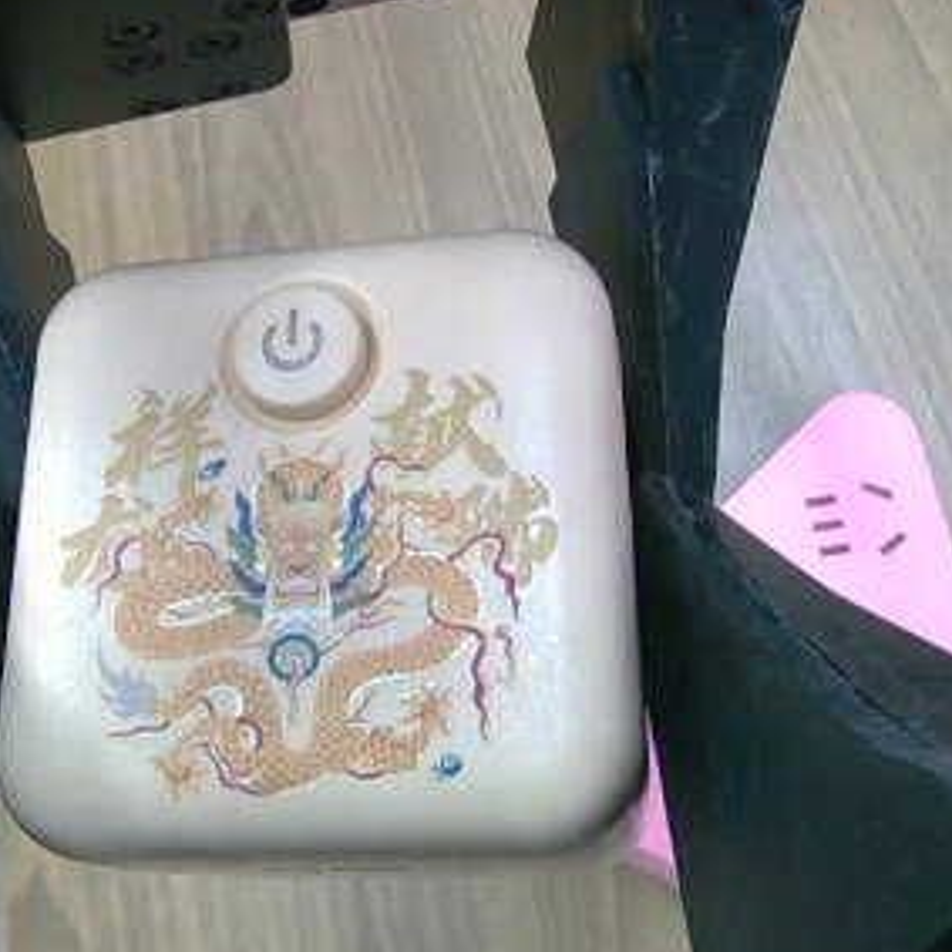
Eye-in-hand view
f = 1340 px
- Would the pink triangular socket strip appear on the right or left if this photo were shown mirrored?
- left
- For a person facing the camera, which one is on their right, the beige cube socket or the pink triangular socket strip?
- the beige cube socket
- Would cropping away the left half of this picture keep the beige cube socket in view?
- no
